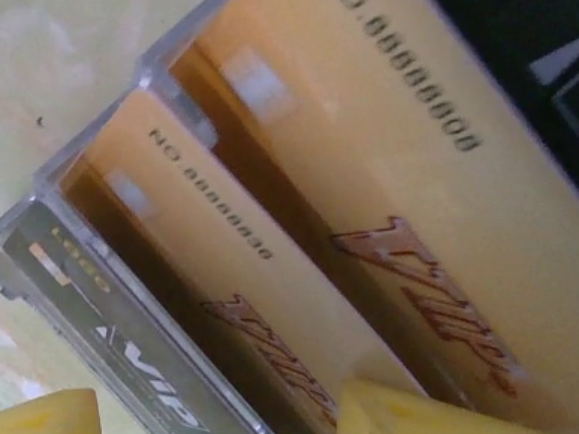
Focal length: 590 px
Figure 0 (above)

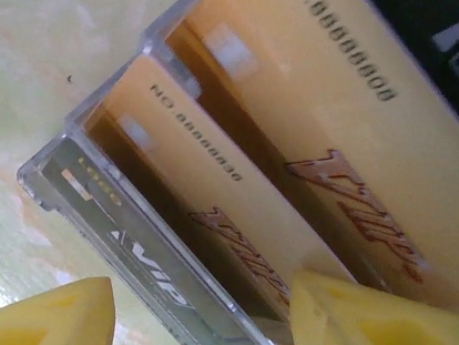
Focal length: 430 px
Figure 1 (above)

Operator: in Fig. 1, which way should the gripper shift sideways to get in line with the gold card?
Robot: Right.
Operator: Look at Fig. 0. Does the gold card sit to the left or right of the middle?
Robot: Right.
